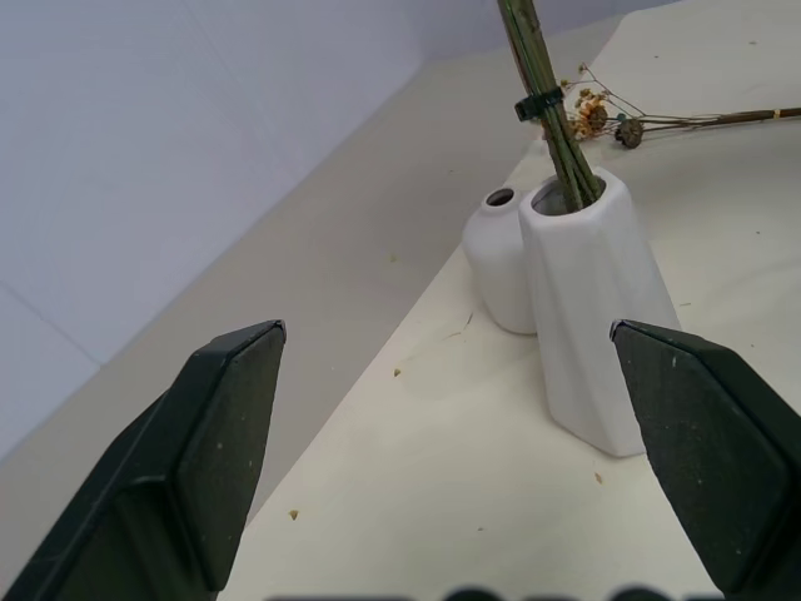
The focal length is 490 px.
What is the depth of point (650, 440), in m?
0.09
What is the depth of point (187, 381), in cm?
7.2
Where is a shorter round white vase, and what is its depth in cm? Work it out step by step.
Pixel: (499, 257)
Endpoints: (490, 193), (501, 328)
Size in pixels = sqrt((501 - 490)**2 + (328 - 193)**2) = 135 px
True size ~ 9.1 cm
Depth = focal length * true size / size in pixels = 490 * 9.1 / 135 = 33.0 cm
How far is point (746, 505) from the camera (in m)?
0.07
